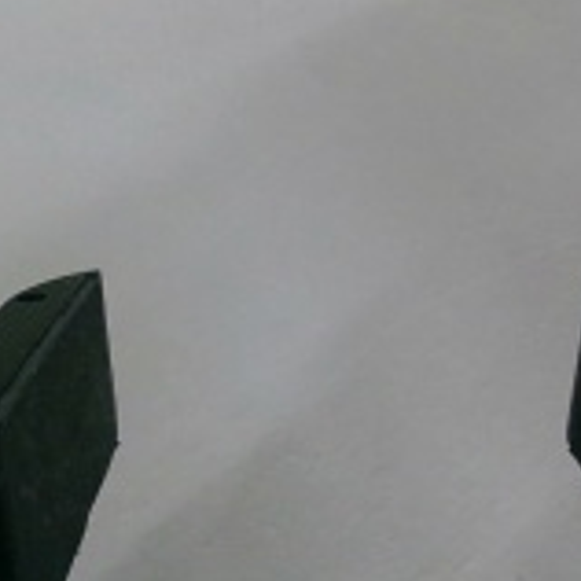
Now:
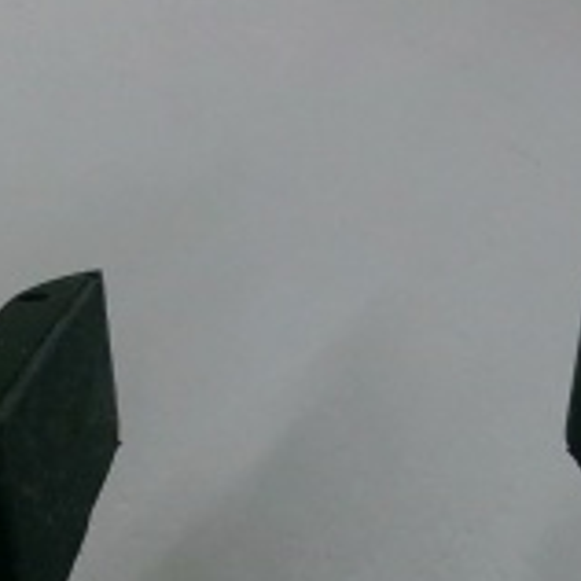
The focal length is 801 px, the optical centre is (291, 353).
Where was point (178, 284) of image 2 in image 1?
[320, 224]
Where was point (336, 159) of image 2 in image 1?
[466, 119]
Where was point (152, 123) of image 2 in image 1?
[288, 72]
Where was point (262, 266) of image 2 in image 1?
[400, 213]
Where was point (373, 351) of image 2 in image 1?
[508, 299]
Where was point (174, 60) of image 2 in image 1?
[306, 15]
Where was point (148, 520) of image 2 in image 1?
[301, 440]
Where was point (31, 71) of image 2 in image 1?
[168, 15]
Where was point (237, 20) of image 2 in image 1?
out of view
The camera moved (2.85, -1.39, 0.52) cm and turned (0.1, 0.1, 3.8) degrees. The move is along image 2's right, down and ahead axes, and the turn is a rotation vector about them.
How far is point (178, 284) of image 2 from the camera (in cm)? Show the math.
Match in image 1: (320, 224)
Lens distortion: small
Corrected for the turn = (320, 224) rotated by (-0.1, -0.1, -3.8) degrees = (310, 224)
Shift in x = 310 - 178 = 132 px
Pixels from centre = 310 - 291 = 19 px
Depth = (focal length × move right - pixels from centre × move ahead) / shift = (801 × 2.85 - 19 × 0.52) / 132 = (2282.85 - 9.88) / 132 = 2272.97 / 132 = 17.2 cm
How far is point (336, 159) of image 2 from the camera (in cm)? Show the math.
Match in image 1: (466, 119)
Lens distortion: small
Corrected for the turn = (466, 119) rotated by (-0.1, -0.1, -3.8) degrees = (449, 110)
Shift in x = 449 - 336 = 113 px
Pixels from centre = 449 - 291 = 158 px
Depth = (focal length × move right - pixels from centre × move ahead) / shift = (801 × 2.85 - 158 × 0.52) / 113 = (2282.85 - 82.16) / 113 = 2200.69 / 113 = 19.5 cm
